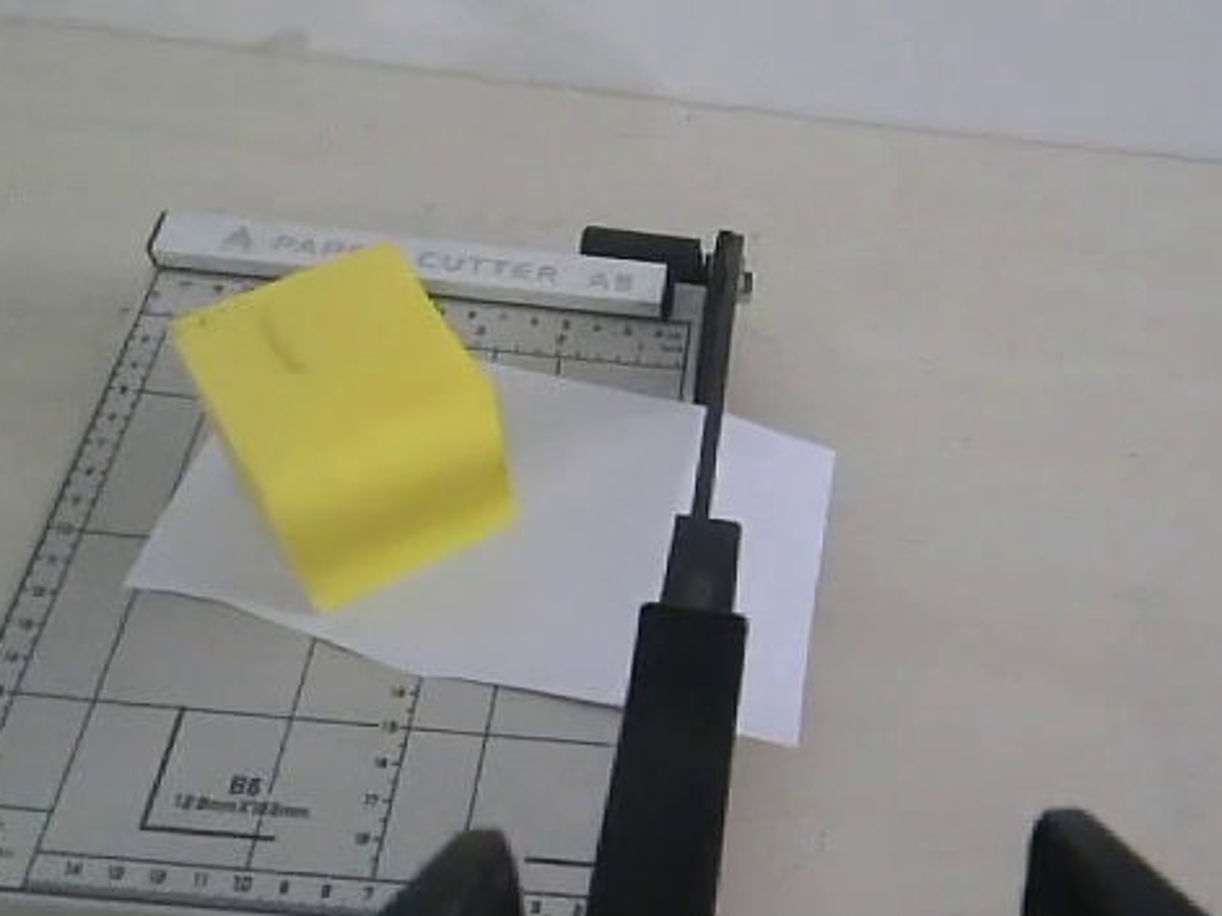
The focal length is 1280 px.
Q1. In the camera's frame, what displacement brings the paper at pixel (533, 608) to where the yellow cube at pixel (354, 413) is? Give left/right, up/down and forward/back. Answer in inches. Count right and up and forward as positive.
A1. -1.4, 1.9, -1.6

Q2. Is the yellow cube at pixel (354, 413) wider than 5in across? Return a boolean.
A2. false

